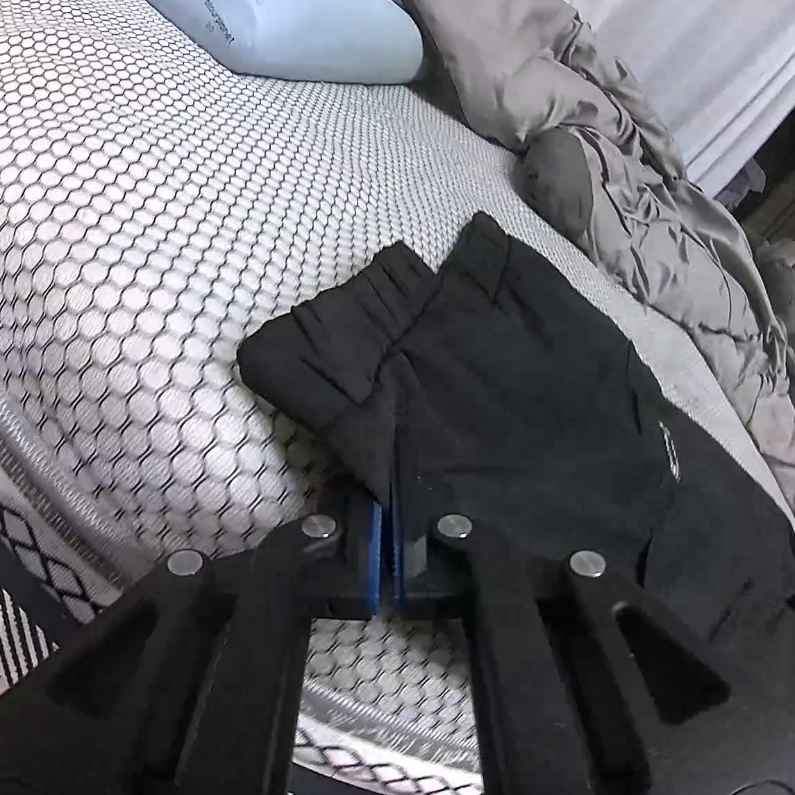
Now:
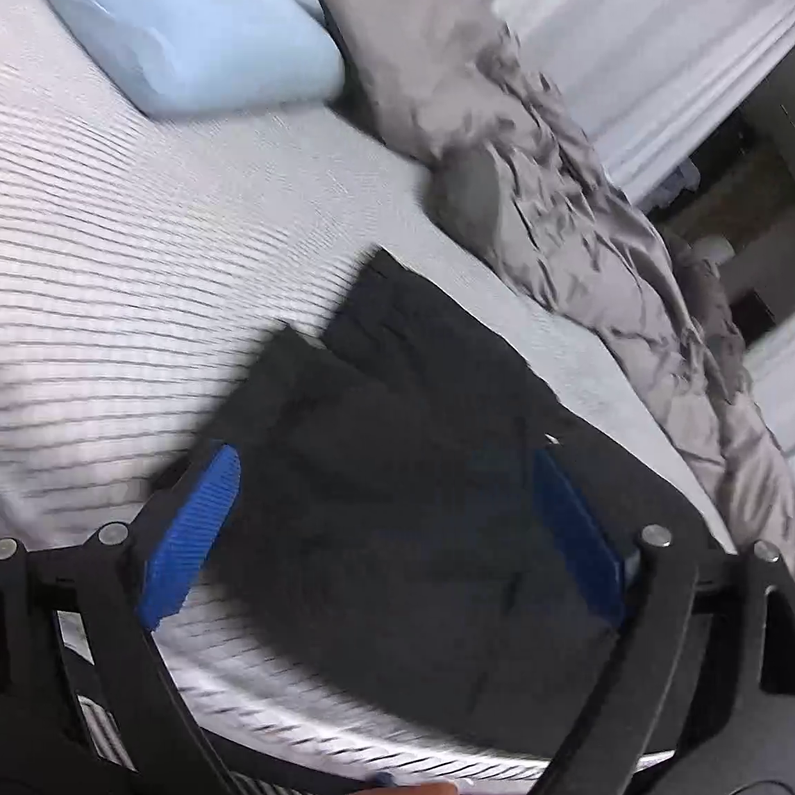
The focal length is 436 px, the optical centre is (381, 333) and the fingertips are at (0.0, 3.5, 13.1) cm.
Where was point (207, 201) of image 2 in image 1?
[301, 151]
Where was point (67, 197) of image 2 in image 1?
[146, 118]
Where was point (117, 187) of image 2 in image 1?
[203, 128]
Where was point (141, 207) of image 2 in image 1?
[231, 150]
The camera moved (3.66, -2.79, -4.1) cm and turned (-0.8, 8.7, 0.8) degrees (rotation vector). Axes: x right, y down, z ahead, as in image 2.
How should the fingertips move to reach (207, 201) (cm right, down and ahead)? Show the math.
Match in image 1: (301, 151)
Lens distortion: noticeable, but triangulation still works here
With the camera's turn undone = (301, 151) rotated by (0.8, -8.7, -0.8) degrees = (227, 138)
Parallax in y = 138 - 201 = -63 px
Pixels from centre = 138 - 333 = -195 px
Depth = (focal length * move down - pixels from centre * move ahead) / parallax = (436 * (-2.79) - (-195) * (-4.1)) / (-63) = (-1216.44 - 799.5) / (-63) = -2015.94 / (-63) = 32.0 cm
Right of the camera: about -14.0 cm
Down from the camera: about -10.7 cm
From the fingertips = (right, down, depth) - fingertips = (-14.0, -10.7, 32.0) - (0.0, 3.5, 13.1) = (-14.0, -14.2, 18.9) cm
If I closed now, would that point be between the fingertips? no
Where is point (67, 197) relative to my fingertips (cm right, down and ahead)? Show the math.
Match in image 1: (146, 118)
Lens distortion: too large to triangulate
Depth by eye: about 21.7 cm
Right of the camera: about -20.3 cm
Down from the camera: about -8.8 cm
From the fingertips = (right, down, depth) - fingertips = (-20.3, -8.8, 21.7) - (0.0, 3.5, 13.1) = (-20.3, -12.3, 8.6) cm
If I closed now, would that point be between the fingertips? no
